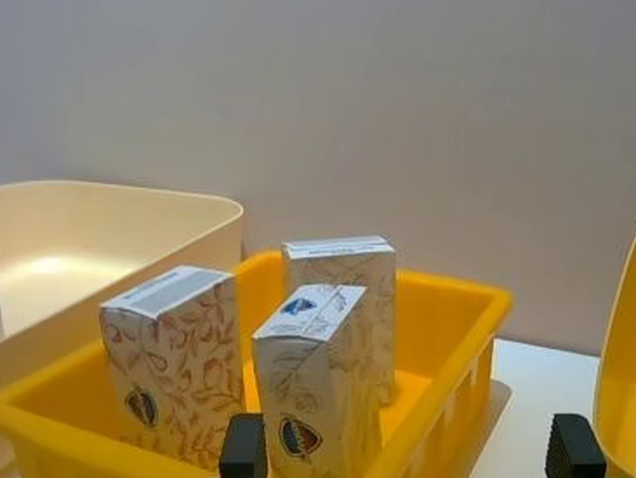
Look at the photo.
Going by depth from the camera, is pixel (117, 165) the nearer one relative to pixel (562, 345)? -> No
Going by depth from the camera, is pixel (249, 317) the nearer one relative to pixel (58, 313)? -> No
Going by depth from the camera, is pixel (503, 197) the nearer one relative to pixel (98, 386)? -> No
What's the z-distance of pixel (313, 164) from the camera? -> 553 millimetres
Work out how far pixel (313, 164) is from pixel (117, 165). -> 205 millimetres
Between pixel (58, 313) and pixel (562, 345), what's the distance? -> 347 millimetres
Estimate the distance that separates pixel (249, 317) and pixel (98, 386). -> 137 millimetres
